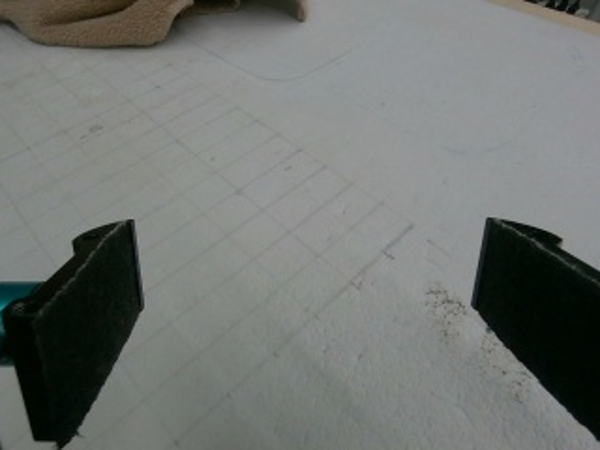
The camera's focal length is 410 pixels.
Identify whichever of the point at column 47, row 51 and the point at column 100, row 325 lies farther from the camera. I think the point at column 47, row 51.
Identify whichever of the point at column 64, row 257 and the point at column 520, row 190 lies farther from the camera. I think the point at column 520, row 190.
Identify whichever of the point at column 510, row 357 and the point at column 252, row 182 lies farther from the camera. I think the point at column 252, row 182.
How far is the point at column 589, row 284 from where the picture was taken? Close to 7.3 cm.
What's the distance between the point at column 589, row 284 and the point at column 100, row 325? ~8.8 cm
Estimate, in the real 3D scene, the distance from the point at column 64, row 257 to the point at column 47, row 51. Looks like 21.5 cm.
